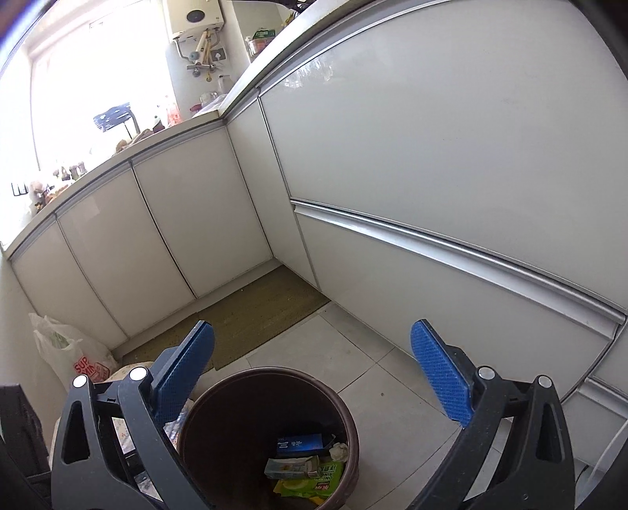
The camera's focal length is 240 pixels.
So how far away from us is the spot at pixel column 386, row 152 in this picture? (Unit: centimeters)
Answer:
~30.3 centimeters
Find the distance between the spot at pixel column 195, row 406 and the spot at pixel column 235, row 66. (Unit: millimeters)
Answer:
~1630 millimeters
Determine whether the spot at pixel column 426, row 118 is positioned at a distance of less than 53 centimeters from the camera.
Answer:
yes
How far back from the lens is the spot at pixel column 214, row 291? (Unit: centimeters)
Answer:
~100.9 centimeters
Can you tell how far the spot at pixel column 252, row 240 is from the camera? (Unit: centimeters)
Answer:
~102.9 centimeters
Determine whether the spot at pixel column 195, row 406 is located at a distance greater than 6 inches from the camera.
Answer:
yes
